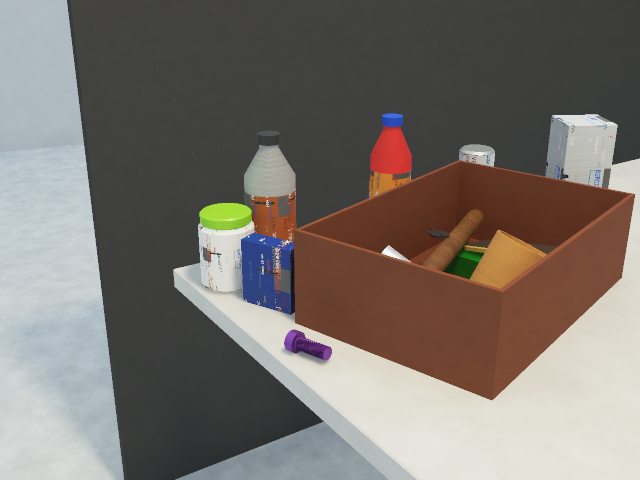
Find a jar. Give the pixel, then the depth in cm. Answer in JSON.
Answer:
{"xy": [223, 245], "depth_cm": 94.6}

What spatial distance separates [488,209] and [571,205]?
12.7 cm

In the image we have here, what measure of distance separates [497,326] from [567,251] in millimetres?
160

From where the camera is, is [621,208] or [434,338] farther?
[621,208]

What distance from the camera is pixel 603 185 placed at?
105.0 cm

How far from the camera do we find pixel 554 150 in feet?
3.507

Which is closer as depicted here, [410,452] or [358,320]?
[410,452]

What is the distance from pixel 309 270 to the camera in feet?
2.822

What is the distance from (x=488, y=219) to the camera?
112.3cm

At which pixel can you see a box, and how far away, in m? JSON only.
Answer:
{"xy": [268, 272], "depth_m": 0.918}

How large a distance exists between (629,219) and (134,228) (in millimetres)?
824

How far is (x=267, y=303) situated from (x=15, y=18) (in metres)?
3.493

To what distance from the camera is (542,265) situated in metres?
0.771

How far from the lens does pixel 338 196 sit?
5.192ft

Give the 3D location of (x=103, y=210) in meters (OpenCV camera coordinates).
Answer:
(-0.377, -0.051, 1.306)

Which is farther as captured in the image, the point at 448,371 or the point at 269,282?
the point at 269,282

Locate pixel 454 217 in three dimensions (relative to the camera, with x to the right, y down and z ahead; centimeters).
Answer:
(20.7, -3.5, 115.2)

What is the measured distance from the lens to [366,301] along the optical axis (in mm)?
818

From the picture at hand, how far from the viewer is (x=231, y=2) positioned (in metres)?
1.317
